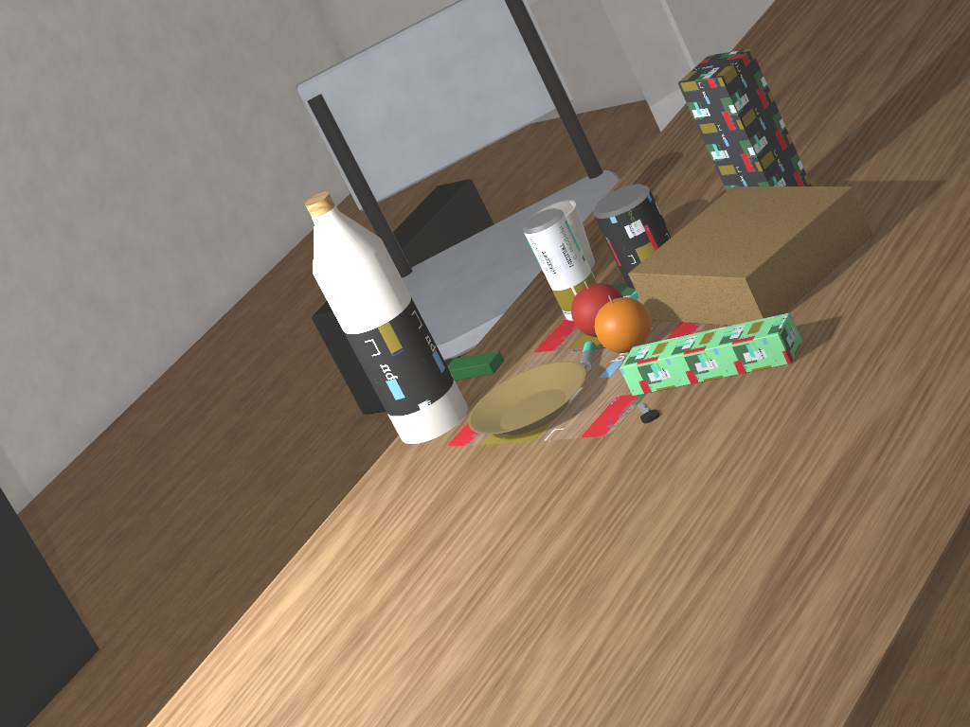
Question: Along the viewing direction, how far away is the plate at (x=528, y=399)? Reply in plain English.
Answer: The plate at (x=528, y=399) sits about 9.5 ft away.

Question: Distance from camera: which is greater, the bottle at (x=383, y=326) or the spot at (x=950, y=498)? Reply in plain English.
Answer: The bottle at (x=383, y=326) is further.

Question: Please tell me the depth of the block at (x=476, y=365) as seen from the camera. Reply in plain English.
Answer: It's about 9.9 ft away.

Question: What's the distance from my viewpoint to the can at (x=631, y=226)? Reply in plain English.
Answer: I'd estimate 9.8 ft.

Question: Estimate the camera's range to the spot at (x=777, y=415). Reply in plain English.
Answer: 8.5 ft, roughly.

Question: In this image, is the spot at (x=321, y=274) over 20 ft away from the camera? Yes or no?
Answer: no

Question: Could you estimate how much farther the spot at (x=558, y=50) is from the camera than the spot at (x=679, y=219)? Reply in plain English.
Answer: The spot at (x=558, y=50) is farther by 9.9 ft.

